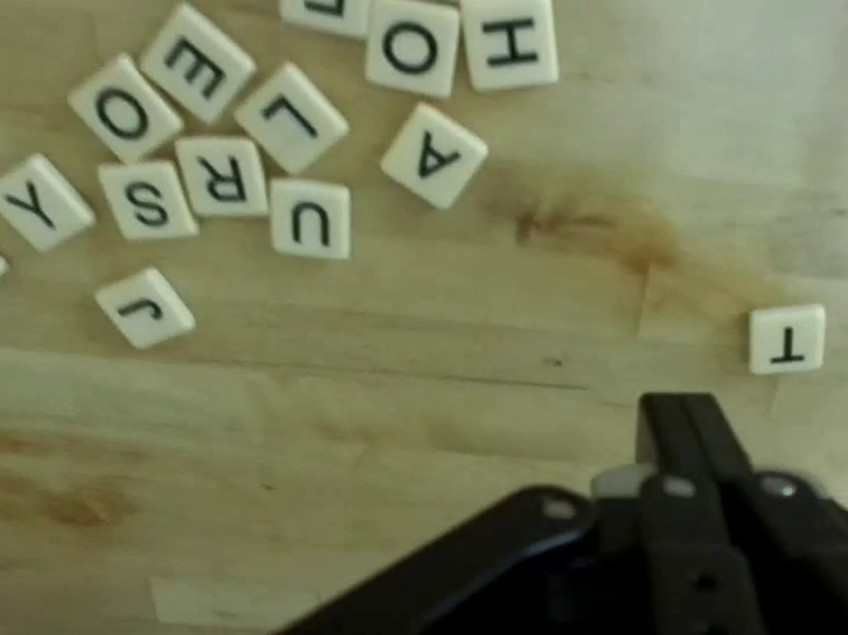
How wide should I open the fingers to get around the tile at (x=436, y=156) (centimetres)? 1.9
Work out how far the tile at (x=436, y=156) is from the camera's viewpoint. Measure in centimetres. 19.8
